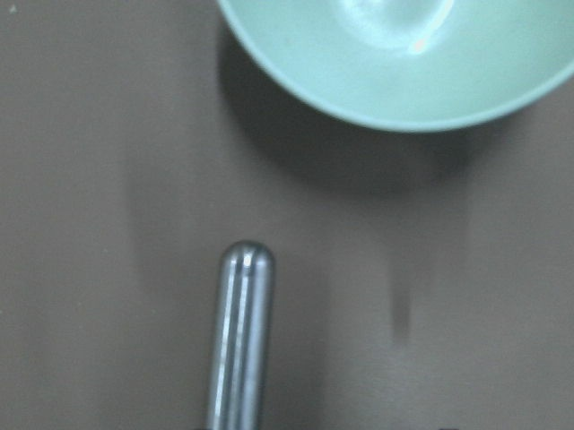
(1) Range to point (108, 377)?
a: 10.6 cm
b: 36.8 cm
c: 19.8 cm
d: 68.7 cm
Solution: c
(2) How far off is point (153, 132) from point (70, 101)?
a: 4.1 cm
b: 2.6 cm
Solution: a
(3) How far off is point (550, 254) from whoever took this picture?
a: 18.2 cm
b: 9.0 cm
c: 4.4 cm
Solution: a
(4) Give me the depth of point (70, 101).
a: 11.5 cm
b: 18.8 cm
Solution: b
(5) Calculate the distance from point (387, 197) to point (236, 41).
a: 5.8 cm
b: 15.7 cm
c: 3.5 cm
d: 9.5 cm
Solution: d
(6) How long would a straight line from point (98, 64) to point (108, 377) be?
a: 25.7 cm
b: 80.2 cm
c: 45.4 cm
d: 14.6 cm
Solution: d
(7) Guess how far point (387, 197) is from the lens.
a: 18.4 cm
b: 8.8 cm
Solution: a
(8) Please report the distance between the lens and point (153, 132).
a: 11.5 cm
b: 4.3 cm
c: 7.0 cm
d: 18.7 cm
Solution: d
